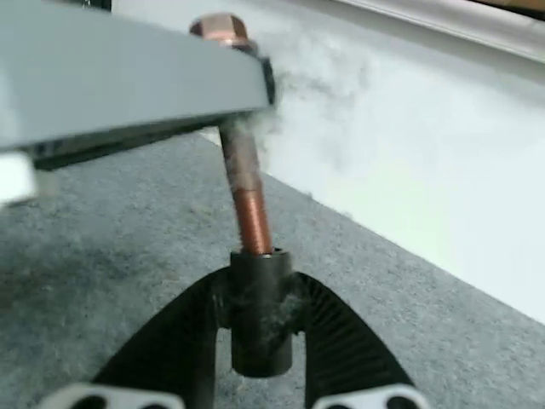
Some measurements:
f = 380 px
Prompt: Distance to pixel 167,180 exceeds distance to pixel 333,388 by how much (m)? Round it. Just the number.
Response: 0.37

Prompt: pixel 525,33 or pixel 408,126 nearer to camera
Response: pixel 525,33

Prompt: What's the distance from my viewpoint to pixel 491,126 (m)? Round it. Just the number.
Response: 0.40

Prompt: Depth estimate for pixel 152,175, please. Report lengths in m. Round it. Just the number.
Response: 0.45

